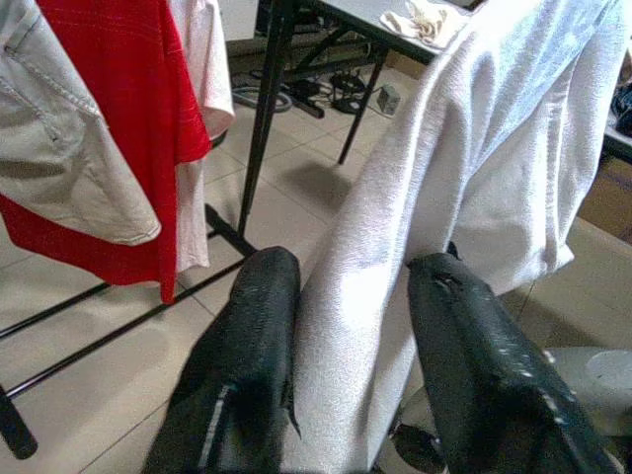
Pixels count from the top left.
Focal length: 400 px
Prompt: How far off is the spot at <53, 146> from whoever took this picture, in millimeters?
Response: 502 millimeters.

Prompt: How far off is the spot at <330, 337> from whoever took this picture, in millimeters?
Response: 81 millimeters.

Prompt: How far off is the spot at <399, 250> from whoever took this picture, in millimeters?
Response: 89 millimeters.

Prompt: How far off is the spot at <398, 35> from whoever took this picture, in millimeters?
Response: 832 millimeters.

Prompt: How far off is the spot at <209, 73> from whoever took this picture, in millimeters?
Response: 575 millimeters.

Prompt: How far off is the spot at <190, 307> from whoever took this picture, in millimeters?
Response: 1014 millimeters.

